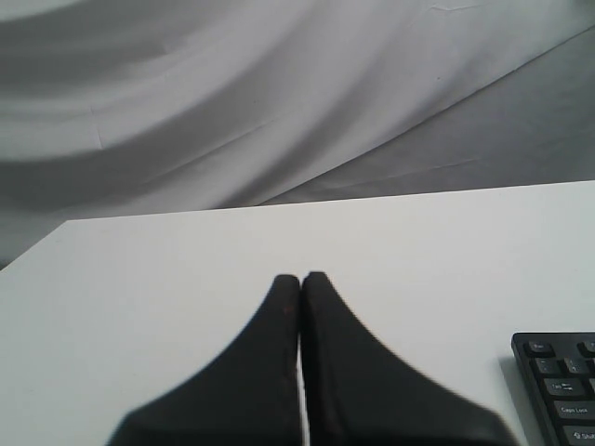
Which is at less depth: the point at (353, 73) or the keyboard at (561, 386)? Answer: the keyboard at (561, 386)
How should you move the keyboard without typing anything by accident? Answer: Hold it by its edges, off the keys
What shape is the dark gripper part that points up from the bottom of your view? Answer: Pointed, narrowing to a tip
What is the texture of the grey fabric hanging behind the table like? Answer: Wrinkled, with soft creases
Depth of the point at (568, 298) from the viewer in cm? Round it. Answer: approx. 40 centimeters
